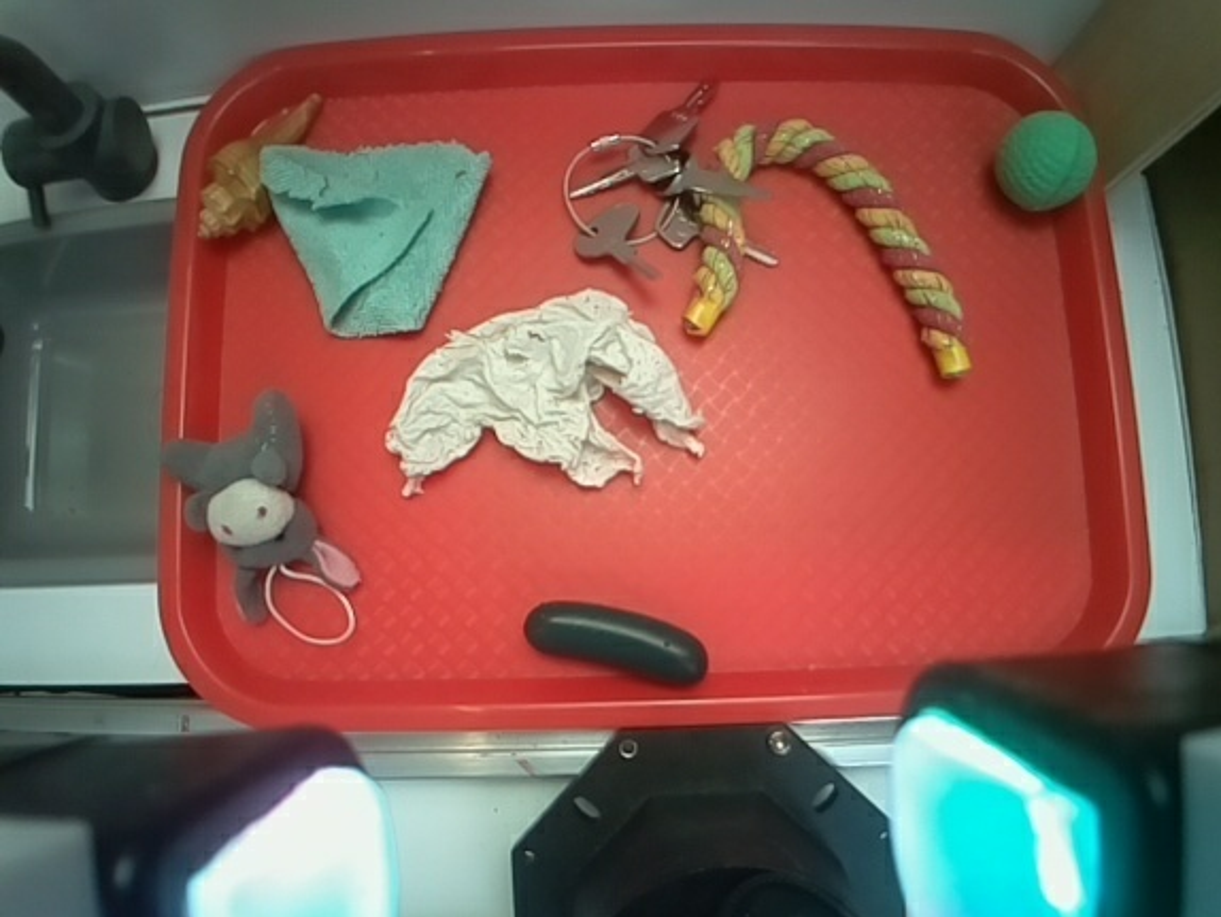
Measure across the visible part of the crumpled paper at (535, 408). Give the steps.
Physical size ≈ 11.9 cm
Opposite edges: (394, 452), (673, 367)
Size in pixels = sqrt((673 - 394)^2 + (452 - 367)^2) = 292 px
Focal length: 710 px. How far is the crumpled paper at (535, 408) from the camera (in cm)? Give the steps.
Distance = focal length * physical size / size in pixels = 710 * 11.9 / 292 = 28.9 cm
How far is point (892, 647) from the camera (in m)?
0.295
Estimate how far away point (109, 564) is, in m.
0.295
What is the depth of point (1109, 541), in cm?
29.5
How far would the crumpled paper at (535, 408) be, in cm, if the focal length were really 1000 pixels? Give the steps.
Distance = focal length * physical size / size in pixels = 1000 * 11.9 / 292 = 40.8 cm
